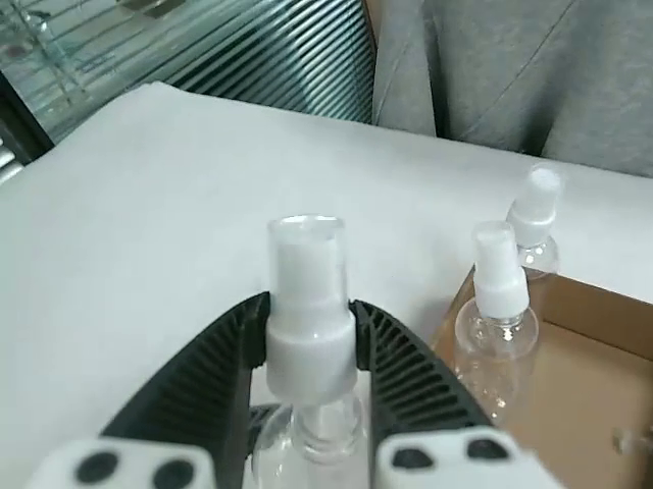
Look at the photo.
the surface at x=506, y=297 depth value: 8.1 inches
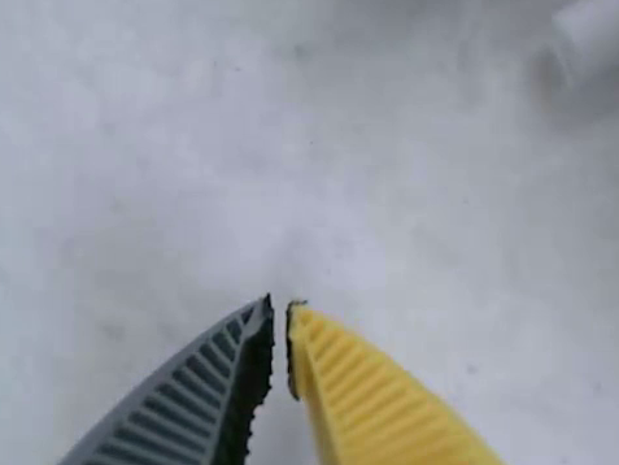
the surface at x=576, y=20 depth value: 5.4 inches
